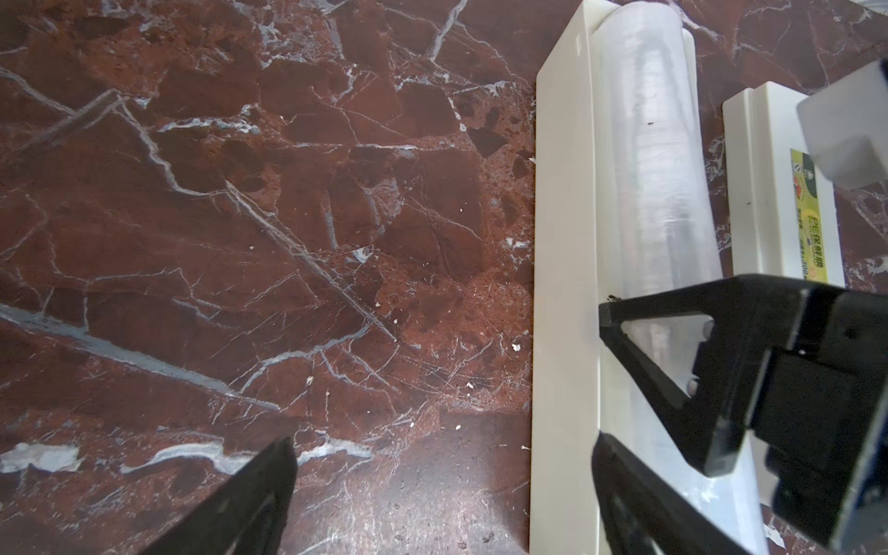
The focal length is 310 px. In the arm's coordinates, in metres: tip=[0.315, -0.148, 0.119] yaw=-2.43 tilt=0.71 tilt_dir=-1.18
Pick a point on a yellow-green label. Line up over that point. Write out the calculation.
Yellow-green label: pixel (803, 164)
Going straight down, the gripper lands at: (398, 395)
Error right in the image ≈ 0.359 m
Error up in the image ≈ 0.176 m
Image right, in the arm's axes = (cos(yaw), sin(yaw)) = (cos(-2.43), sin(-2.43)) = (-0.757, -0.653)
Image up, in the arm's axes = (-sin(yaw), cos(yaw)) = (0.653, -0.757)
Move = error right · image right + error up · image up = 0.359 · (-0.757, -0.653) + 0.176 · (0.653, -0.757) = (-0.157, -0.368) m
New position = tip + move = (0.315, -0.148) + (-0.157, -0.368) = (0.158, -0.516) m
Length of the move = √((-0.157)² + (-0.368)²) = 0.400 m
Lined up already (within 0.02 m)? 0.400 ≥ 0.02, so no
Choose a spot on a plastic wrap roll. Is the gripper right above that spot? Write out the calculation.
Plastic wrap roll: pixel (652, 191)
Going straight down, the gripper lands at: (398, 395)
Error right in the image ≈ 0.134 m
Error up in the image ≈ 0.109 m
Image right, in the arm's axes = (cos(yaw), sin(yaw)) = (cos(-2.43), sin(-2.43)) = (-0.757, -0.653)
Image up, in the arm's axes = (-sin(yaw), cos(yaw)) = (0.653, -0.757)
Move = error right · image right + error up · image up = 0.134 · (-0.757, -0.653) + 0.109 · (0.653, -0.757) = (-0.030, -0.170) m
New position = tip + move = (0.315, -0.148) + (-0.030, -0.170) = (0.285, -0.318) m
Length of the move = √((-0.030)² + (-0.170)²) = 0.173 m
Lined up (within 0.02 m)? 0.173 ≥ 0.02, so no
